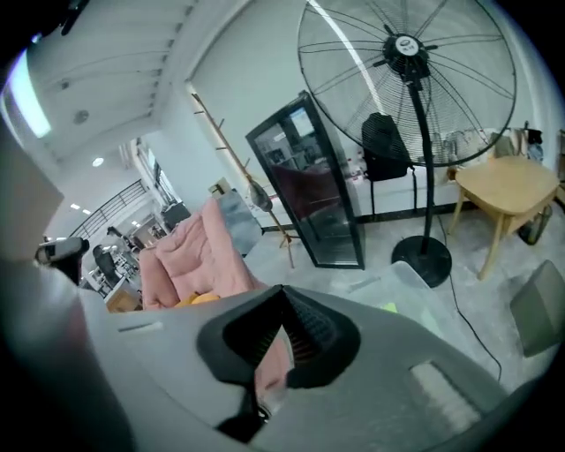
What is the distance between the camera and pixel column 327, row 178?
A) 28.2 cm B) 57.0 cm C) 14.0 cm
Answer:
B
Between pixel column 190, row 254 and pixel column 309, row 277, which is nearer the lens?
A) pixel column 190, row 254 B) pixel column 309, row 277
Answer:
A
Pixel column 199, row 161: more than 300 cm from the lens or not?
A) Yes B) No
Answer:
B
